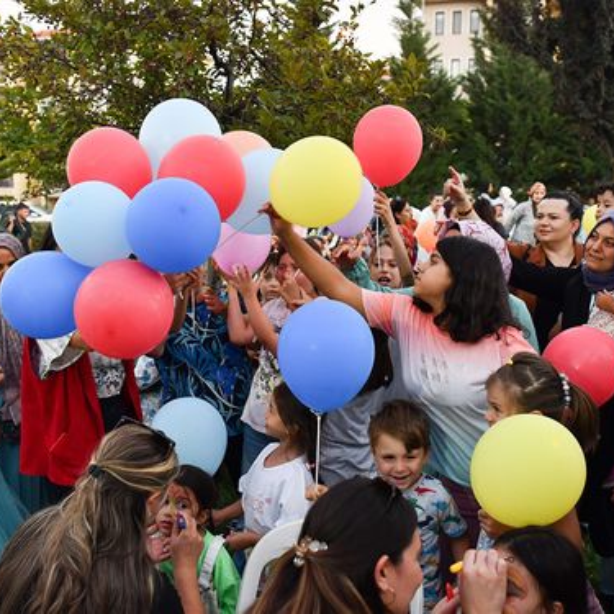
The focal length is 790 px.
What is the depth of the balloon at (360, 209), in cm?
370.8
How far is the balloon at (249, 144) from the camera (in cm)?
361.3
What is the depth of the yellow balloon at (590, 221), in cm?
744.5
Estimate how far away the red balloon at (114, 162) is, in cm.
308.0
